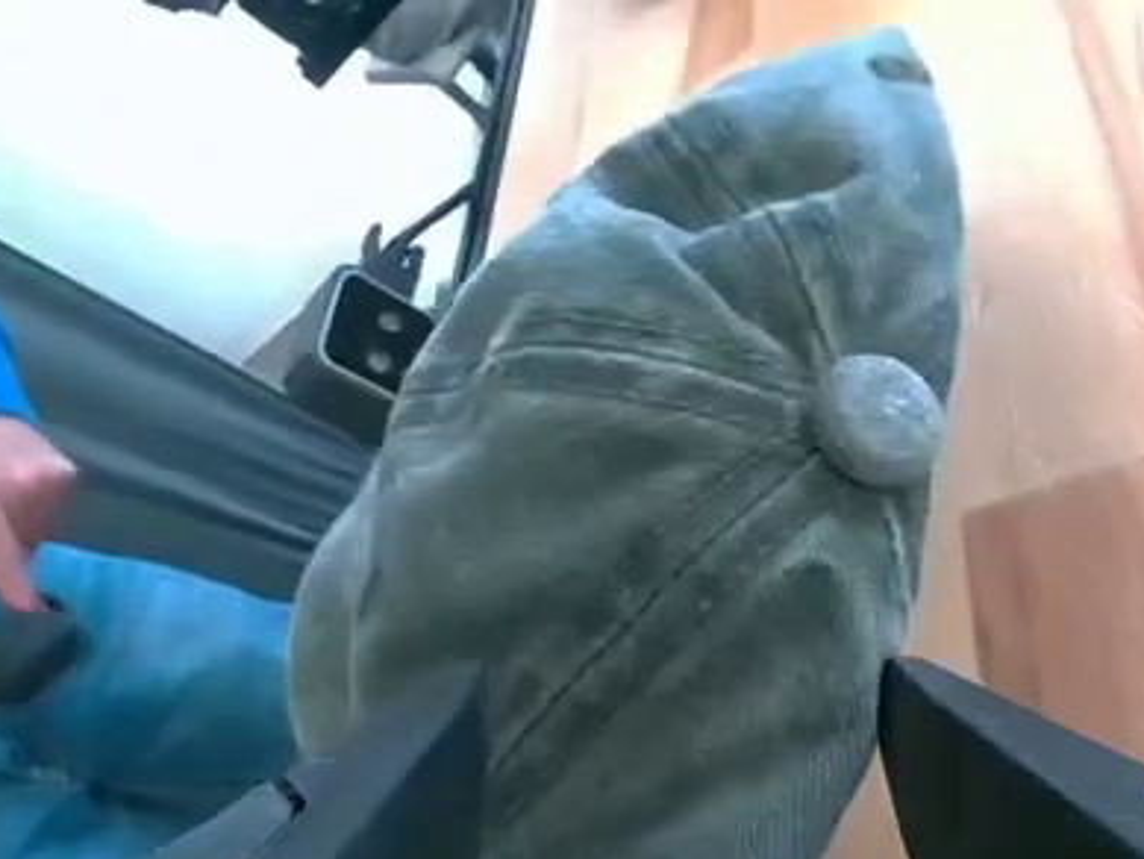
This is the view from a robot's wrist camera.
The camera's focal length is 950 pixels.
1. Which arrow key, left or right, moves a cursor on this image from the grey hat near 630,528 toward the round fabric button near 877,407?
right
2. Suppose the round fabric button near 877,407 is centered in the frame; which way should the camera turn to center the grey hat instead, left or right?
left
